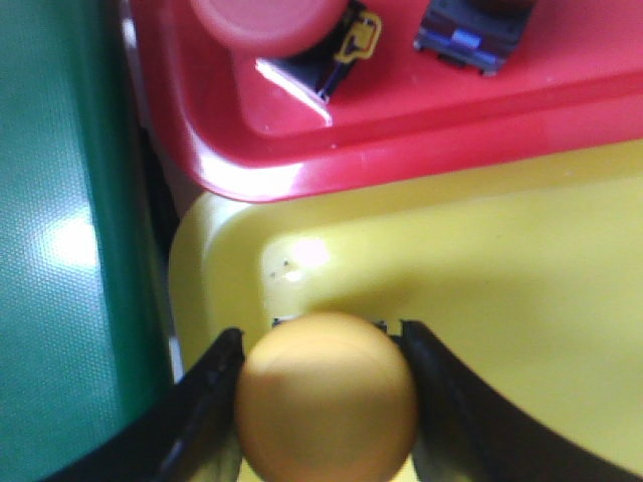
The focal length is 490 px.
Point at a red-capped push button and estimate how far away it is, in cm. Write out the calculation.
Location: (257, 27)
Endpoints: (206, 28), (333, 28)
Apparent span = 333 - 206 = 127 px
Actual span ≈ 2.9 cm
Distance = focal length · actual span / apparent span = 490 · 2.9 / 127 = 11.2 cm
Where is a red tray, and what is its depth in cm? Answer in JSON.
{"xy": [409, 115], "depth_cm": 18.2}
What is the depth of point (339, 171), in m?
0.16
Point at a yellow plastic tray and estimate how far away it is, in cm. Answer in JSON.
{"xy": [516, 258], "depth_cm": 18.5}
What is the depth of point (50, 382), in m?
0.13
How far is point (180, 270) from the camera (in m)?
0.17
